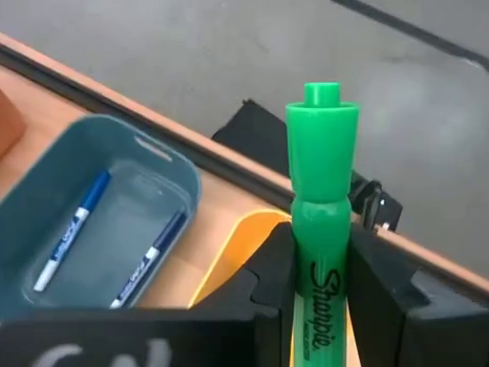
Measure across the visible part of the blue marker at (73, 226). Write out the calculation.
Actual size ≈ 13.6 cm
Edge pixels: (35, 291), (107, 172)
Size in the image = √((107 − 35)² + (291 − 172)²) = 139 px
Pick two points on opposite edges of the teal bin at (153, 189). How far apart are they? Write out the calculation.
Actual size ≈ 13.5 cm
Edge pixels: (13, 188), (122, 286)
Size in the image = √((122 − 13)² + (286 − 188)²) = 147 px
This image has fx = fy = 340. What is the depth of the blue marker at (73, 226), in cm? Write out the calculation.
Depth = focal length × actual size / size in the image = 340 × 13.6 / 139 = 33.3 cm
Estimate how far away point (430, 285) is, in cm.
6.5
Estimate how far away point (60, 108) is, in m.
0.402
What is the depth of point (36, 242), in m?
0.335
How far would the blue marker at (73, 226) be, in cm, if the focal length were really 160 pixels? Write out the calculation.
Depth = focal length × actual size / size in the image = 160 × 13.6 / 139 = 15.7 cm
